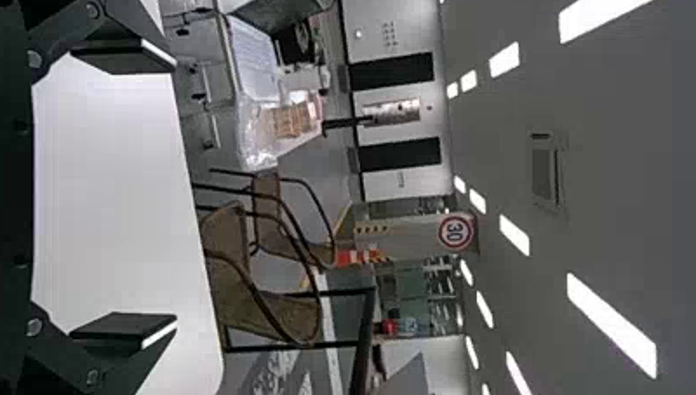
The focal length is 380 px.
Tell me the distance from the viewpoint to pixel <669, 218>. Close to 2.26 metres.
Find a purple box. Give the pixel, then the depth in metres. No purple box in view, so I can't say.
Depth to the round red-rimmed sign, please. Around 4.86 metres.
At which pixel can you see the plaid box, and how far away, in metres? I can't spot any plaid box.
